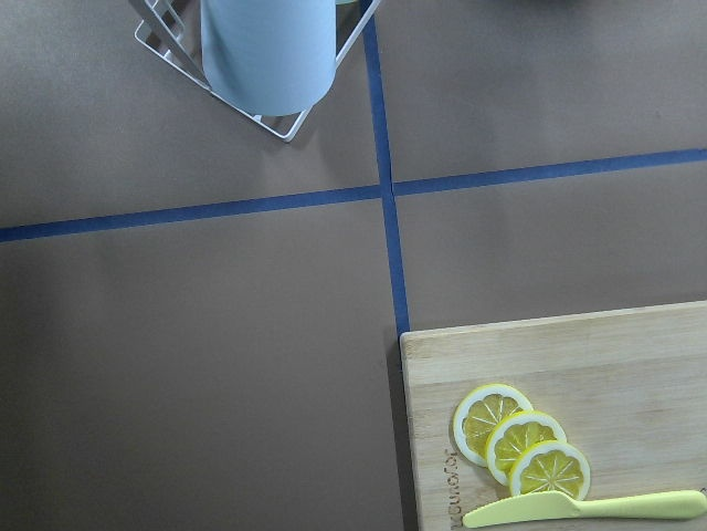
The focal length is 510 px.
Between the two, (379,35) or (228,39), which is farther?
(379,35)

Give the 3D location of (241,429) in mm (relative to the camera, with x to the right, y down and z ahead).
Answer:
(-83, 119, 380)

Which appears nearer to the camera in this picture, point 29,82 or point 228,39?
point 228,39

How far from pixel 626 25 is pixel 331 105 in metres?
0.227

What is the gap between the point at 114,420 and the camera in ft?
1.245

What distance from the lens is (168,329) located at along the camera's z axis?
38.0 centimetres

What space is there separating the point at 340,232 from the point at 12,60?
275 millimetres

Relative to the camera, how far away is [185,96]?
379 mm

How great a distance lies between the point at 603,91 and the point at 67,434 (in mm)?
471

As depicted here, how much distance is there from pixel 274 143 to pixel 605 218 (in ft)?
0.825

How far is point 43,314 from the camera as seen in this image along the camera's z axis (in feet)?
1.244

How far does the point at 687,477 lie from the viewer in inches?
14.54

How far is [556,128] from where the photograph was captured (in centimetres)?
38.0

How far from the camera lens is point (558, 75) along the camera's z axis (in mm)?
380

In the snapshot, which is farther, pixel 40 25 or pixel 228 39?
pixel 40 25

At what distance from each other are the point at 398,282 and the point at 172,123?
0.204 m

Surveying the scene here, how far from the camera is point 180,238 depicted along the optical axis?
0.380 m

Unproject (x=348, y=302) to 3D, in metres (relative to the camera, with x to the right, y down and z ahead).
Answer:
(-0.004, 0.025, 0.380)

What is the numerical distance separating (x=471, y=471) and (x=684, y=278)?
0.699ft

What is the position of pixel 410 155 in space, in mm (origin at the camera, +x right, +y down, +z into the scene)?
(42, -84, 380)

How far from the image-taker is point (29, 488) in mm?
379
